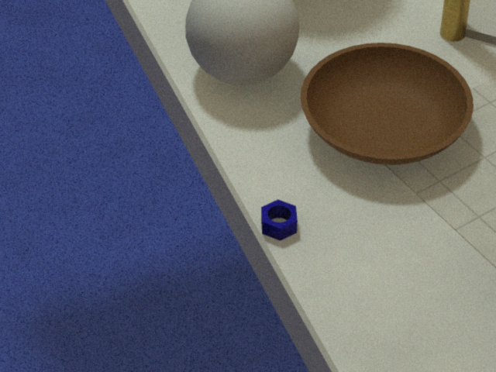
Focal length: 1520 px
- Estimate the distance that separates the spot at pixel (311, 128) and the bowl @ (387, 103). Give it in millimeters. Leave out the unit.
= 40
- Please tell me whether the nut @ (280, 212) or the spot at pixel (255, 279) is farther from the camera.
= spot at pixel (255, 279)
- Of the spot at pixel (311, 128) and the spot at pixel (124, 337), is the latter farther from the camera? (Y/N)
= Y
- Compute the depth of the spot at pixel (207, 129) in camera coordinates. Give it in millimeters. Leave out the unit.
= 745
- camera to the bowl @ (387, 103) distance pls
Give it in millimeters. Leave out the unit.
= 753
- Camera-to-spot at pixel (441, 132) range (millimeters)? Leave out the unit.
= 735
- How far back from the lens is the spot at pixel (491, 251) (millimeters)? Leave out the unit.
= 689
